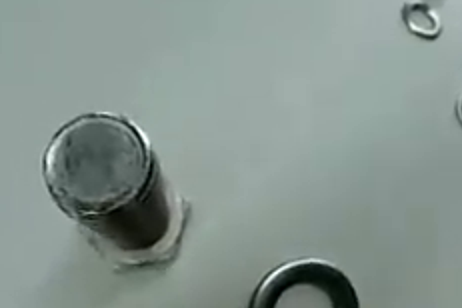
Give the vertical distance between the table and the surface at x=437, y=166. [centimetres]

0.0

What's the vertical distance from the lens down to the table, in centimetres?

13.3

